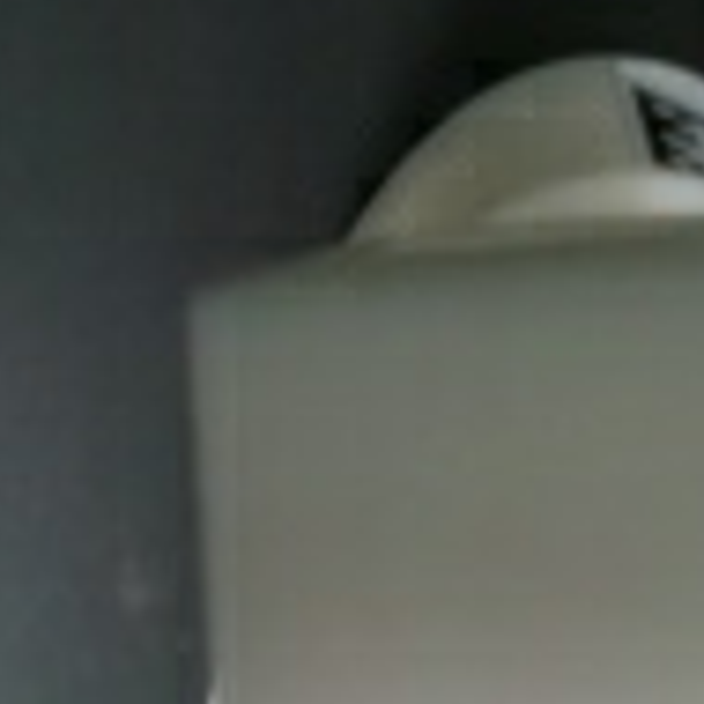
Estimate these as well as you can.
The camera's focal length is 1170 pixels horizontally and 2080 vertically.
**The spot at (3, 641) is how far from the camera (mm)? Roughly is fine.**
175 mm

**Which is farther away in this picture, the spot at (448, 40) or the spot at (678, 500)?**
the spot at (448, 40)

**Checking: how far is the spot at (159, 226) from my camera right now (mm)? Roughly is fine.**
160 mm

